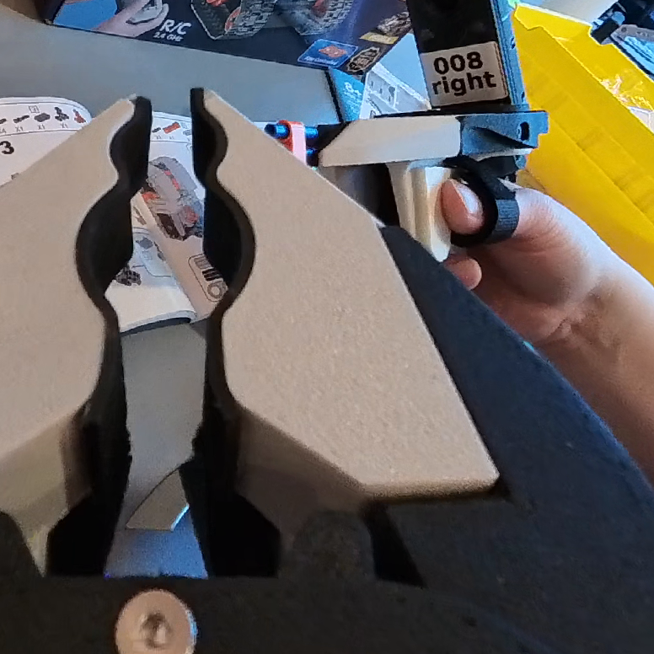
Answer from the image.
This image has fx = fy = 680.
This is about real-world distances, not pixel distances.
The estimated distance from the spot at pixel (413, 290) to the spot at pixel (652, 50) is one thousand six hundred eighty-five millimetres.
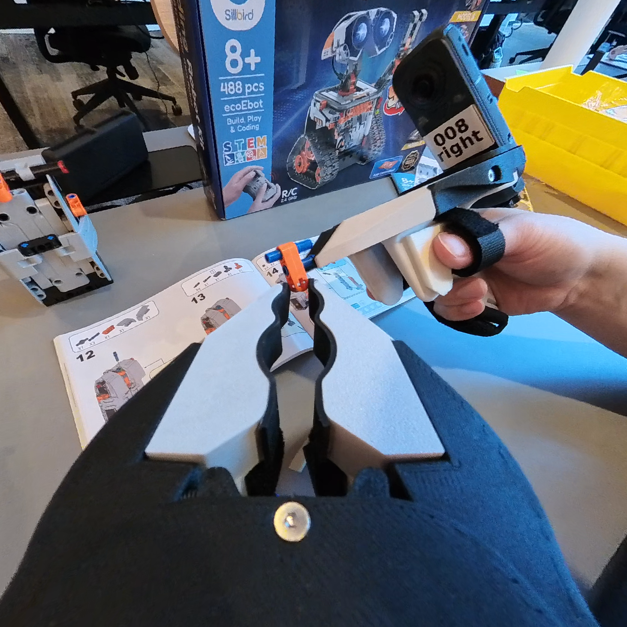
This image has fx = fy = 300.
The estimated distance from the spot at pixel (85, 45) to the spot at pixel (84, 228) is two thousand eighty-seven millimetres.
